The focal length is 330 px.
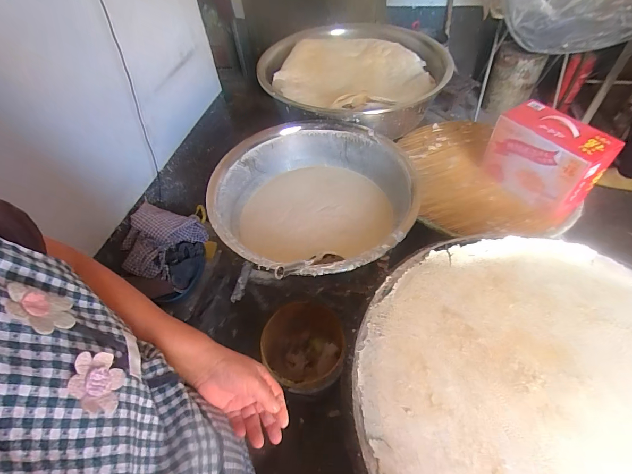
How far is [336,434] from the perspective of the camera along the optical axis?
3.646ft

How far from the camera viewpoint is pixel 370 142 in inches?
40.46

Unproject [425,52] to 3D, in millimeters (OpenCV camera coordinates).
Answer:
(423, -713, 1288)

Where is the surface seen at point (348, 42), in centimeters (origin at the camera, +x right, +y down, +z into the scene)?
(13.6, -80.2, 137.4)

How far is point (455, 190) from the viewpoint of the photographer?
1.07 m

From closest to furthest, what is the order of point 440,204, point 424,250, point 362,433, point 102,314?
1. point 102,314
2. point 362,433
3. point 424,250
4. point 440,204

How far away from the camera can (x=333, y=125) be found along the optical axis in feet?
3.42

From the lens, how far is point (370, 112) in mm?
1009

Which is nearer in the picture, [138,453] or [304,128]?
[138,453]

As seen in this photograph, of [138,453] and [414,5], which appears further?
[414,5]

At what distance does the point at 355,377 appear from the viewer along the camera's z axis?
546 mm

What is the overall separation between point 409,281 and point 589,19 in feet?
5.41

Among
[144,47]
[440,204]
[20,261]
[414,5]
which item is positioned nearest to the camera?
[20,261]

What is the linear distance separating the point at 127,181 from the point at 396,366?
1.05 meters

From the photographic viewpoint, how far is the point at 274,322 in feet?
3.94

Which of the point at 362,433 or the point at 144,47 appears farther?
the point at 144,47

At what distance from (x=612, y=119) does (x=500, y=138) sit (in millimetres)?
1683

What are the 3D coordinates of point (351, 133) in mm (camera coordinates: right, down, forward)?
(110, -324, 1042)

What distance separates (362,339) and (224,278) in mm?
918

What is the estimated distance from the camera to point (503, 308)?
23.15 inches

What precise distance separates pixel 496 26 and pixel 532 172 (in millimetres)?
1403

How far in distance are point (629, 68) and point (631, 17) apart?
0.49 m

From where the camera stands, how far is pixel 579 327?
0.56 meters
